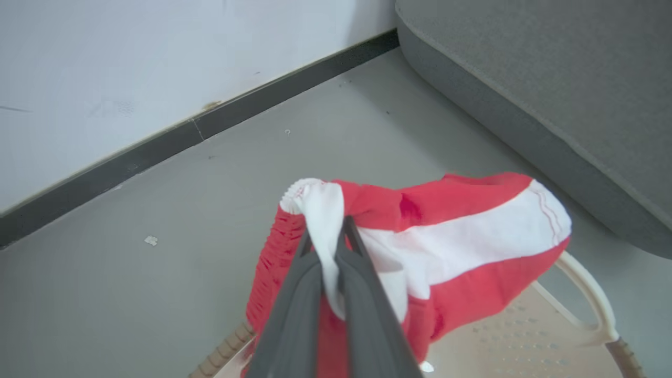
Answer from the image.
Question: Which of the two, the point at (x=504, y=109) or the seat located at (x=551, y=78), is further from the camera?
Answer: The point at (x=504, y=109)

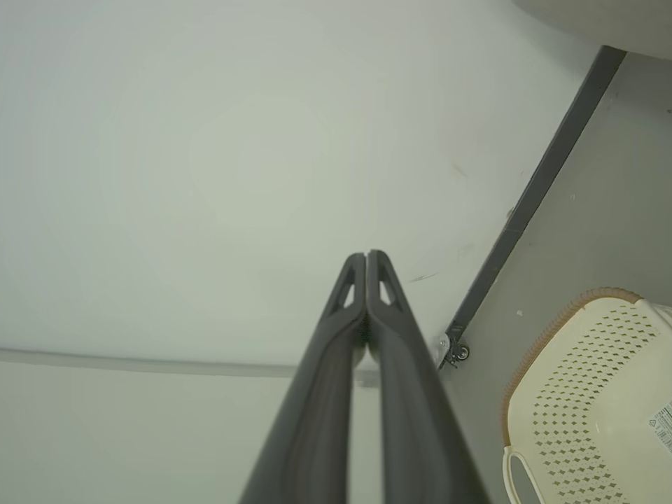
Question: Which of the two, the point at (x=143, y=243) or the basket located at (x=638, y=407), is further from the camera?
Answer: The point at (x=143, y=243)

